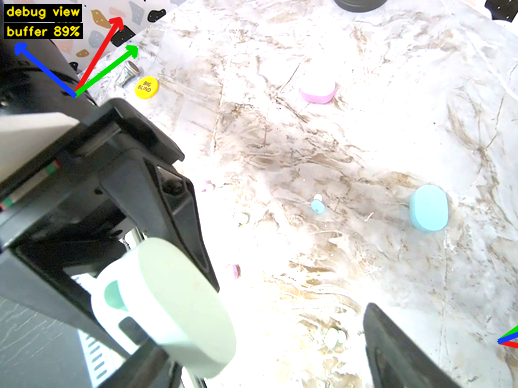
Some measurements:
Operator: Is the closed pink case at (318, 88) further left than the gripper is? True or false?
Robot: false
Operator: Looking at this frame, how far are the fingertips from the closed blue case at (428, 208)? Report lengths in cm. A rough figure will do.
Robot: 28 cm
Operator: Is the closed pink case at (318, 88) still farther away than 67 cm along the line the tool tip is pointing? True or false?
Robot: false
